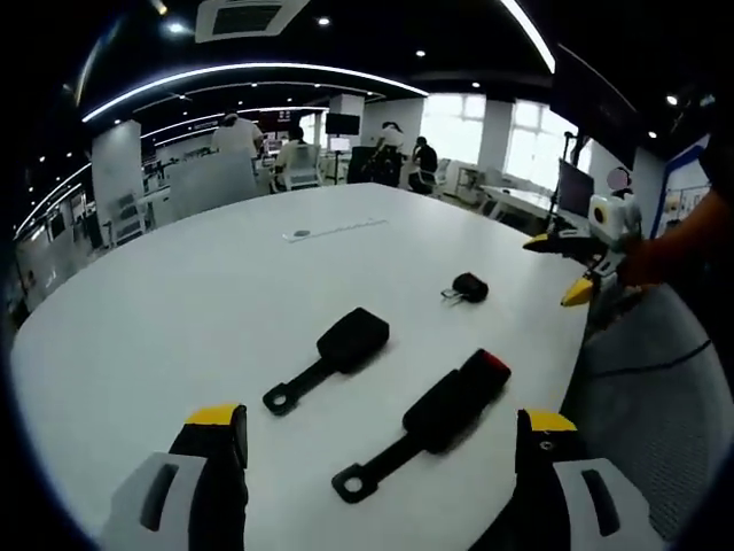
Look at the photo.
Seen from the camera, the spot at pixel [405, 193] lies at a depth of 41.4 in.
Seen from the camera, the spot at pixel [413, 86] lies at a depth of 166.6 in.
The Euclidean distance from the spot at pixel [263, 393] to the spot at pixel [202, 256] measures 15.9 in.
In the comparison between the spot at pixel [202, 256] and the spot at pixel [306, 400], the closer to the camera is the spot at pixel [306, 400].
The Euclidean distance from the spot at pixel [413, 86] to the spot at pixel [348, 409] measures 257.0 in.
The z-distance from the camera to the spot at pixel [366, 414] is 8.2 in.
A string stretched from the spot at pixel [306, 400] to the spot at pixel [405, 193] would measure 40.5 in.
The depth at the spot at pixel [348, 409] is 8.3 in.
